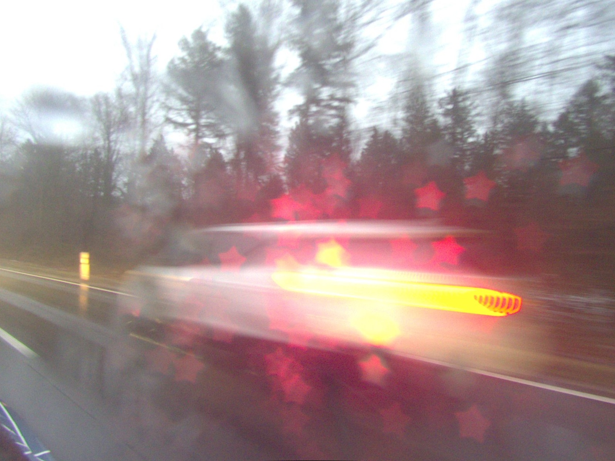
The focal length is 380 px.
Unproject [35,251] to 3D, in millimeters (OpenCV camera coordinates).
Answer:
(-25329, 1853, 36339)

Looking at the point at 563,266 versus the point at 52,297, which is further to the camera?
the point at 52,297

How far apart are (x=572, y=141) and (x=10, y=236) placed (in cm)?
5227

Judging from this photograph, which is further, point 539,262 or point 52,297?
point 52,297

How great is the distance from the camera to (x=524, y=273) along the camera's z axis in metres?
2.33

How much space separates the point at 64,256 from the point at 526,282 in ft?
131

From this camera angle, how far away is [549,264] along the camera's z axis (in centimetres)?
230

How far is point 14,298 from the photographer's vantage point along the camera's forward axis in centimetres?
992

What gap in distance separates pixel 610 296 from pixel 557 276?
27 centimetres

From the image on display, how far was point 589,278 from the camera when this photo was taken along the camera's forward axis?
2.16 meters

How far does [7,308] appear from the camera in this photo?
839 cm

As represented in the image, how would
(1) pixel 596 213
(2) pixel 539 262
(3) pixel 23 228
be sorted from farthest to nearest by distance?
(3) pixel 23 228, (1) pixel 596 213, (2) pixel 539 262

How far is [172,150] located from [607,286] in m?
35.4

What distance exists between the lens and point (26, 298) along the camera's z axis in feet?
32.5

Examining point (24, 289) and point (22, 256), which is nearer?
point (24, 289)

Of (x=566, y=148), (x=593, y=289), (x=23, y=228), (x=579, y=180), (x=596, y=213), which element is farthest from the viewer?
(x=23, y=228)

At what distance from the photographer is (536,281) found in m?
2.28

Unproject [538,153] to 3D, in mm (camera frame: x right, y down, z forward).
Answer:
(10923, -3537, 17855)

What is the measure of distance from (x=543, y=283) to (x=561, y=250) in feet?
0.76

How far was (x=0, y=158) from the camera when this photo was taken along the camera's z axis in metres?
61.4

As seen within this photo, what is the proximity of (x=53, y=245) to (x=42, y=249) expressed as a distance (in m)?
1.09

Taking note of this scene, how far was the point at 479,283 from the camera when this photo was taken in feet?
61.9

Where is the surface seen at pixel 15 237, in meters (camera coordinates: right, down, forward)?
(-33.07, 0.79, 44.12)
